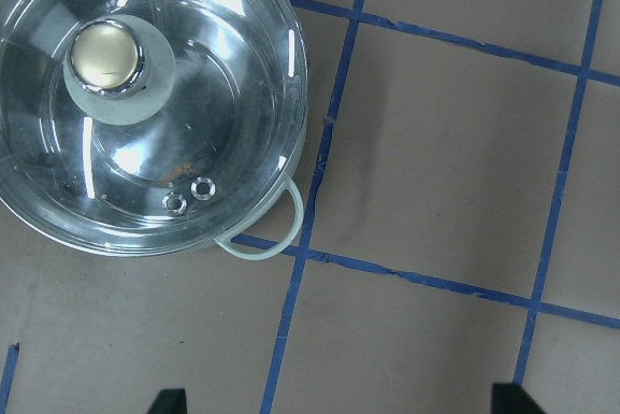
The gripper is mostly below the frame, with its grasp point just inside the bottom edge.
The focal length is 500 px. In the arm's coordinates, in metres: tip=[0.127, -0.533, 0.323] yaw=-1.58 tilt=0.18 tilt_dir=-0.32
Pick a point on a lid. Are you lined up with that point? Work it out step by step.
Lid: at (132, 87)
Spot straight below the gripper: (297, 300)
Offset right in the image ≈ -0.101 m
Offset up in the image ≈ 0.145 m
Image right, in the arm's axes = (cos(yaw), sin(yaw)) = (cos(-1.58), sin(-1.58)) = (-0.009, -1.000)
Image up, in the arm's axes = (-sin(yaw), cos(yaw)) = (1.000, -0.009)
Move = offset right * image right + offset up * image up = -0.101 * (-0.009, -1.000) + 0.145 * (1.000, -0.009) = (0.146, 0.100) m
Target = tip + move = (0.127, -0.533) + (0.146, 0.100) = (0.273, -0.433) m
Distance to move = sqrt(0.146^2 + 0.100^2) = 0.177 m
Lined up (within 0.02 m)? 0.177 >= 0.02, so no
